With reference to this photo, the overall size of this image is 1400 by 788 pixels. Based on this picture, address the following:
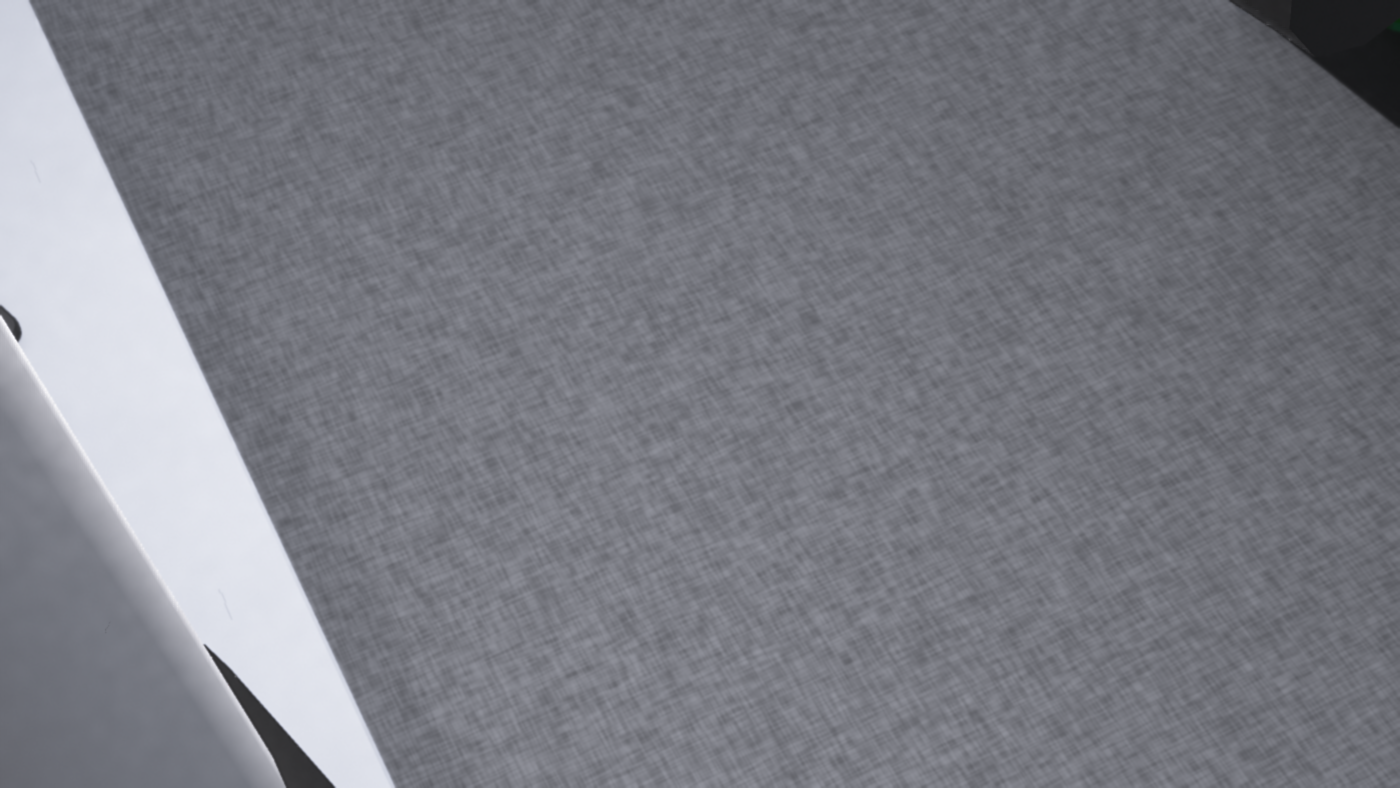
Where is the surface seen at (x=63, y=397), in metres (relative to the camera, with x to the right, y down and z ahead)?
(-0.323, 0.002, 1.113)

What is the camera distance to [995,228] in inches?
78.53

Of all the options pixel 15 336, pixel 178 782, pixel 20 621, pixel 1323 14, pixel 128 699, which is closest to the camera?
pixel 1323 14

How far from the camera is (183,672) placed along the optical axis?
60.8cm

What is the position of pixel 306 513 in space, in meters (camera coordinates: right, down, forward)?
(-0.326, 0.099, 1.815)

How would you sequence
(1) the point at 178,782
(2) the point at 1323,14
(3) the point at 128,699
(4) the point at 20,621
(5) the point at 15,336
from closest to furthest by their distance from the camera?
(2) the point at 1323,14
(4) the point at 20,621
(3) the point at 128,699
(1) the point at 178,782
(5) the point at 15,336

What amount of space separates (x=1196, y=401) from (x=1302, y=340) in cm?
12.1

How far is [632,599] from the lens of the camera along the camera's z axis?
176.1cm

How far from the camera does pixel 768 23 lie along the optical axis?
216.0cm

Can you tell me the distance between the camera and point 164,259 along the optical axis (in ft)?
6.51

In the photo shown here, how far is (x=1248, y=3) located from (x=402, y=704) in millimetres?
1309

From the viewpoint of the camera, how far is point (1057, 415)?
186.7 cm

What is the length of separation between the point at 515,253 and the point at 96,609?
4.741 ft

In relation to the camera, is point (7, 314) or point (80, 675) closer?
point (80, 675)

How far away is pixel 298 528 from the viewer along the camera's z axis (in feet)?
5.92

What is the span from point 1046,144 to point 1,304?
1.16 meters

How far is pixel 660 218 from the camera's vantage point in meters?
2.01

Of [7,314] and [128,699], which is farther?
[7,314]

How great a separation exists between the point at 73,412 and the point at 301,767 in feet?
1.41

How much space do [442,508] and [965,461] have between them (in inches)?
17.26

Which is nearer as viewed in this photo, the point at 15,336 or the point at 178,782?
the point at 178,782

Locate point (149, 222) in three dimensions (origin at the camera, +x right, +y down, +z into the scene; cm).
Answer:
(-50.5, -15.7, 201.1)

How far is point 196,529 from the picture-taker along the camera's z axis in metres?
1.06
